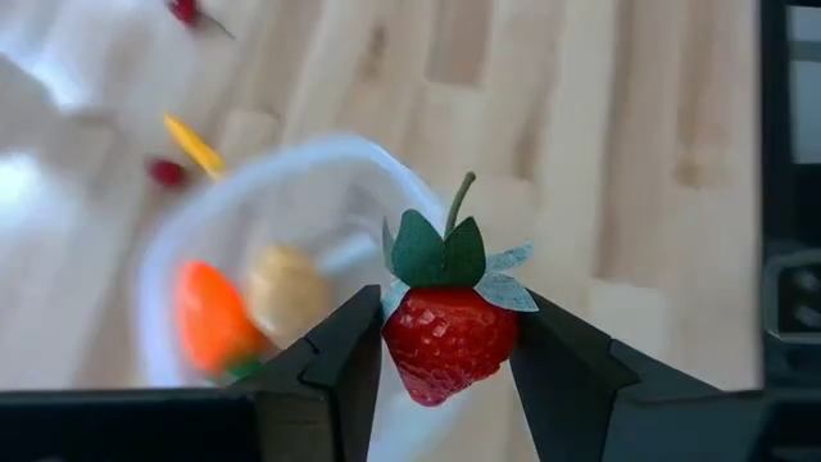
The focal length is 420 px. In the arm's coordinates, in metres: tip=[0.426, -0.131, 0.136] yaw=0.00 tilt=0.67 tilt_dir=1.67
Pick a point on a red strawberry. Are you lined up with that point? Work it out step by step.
Red strawberry: pixel (449, 333)
Going straight down, the gripper lands at: (452, 307)
Error right in the picture: about 0.000 m
Error up in the picture: about -0.008 m
Picture right, in the arm's axes = (cos(yaw), sin(yaw)) = (cos(0.00), sin(0.00)) = (1.000, 0.000)
Picture up, in the arm's axes = (-sin(yaw), cos(yaw)) = (0.000, 1.000)
Move = error right * picture right + error up * picture up = 0.000 * (1.000, 0.000) + (-0.008) * (0.000, 1.000) = (0.000, -0.008) m
New position = tip + move = (0.426, -0.131) + (0.000, -0.008) = (0.426, -0.139) m
Length of the move = sqrt(0.000^2 + (-0.008)^2) = 0.008 m
Lined up (within 0.02 m)? 0.008 < 0.02, so yes
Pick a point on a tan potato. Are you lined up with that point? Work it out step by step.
Tan potato: pixel (289, 307)
Going straight down, the gripper lands at: (452, 307)
Error right in the picture: about -0.084 m
Error up in the picture: about 0.016 m
Picture right, in the arm's axes = (cos(yaw), sin(yaw)) = (cos(0.00), sin(0.00)) = (1.000, 0.000)
Picture up, in the arm's axes = (-sin(yaw), cos(yaw)) = (0.000, 1.000)
Move = error right * picture right + error up * picture up = -0.084 * (1.000, 0.000) + 0.016 * (0.000, 1.000) = (-0.084, 0.016) m
New position = tip + move = (0.426, -0.131) + (-0.084, 0.016) = (0.342, -0.115) m
Length of the move = sqrt((-0.084)^2 + 0.016^2) = 0.086 m
Lined up (within 0.02 m)? 0.086 >= 0.02, so no
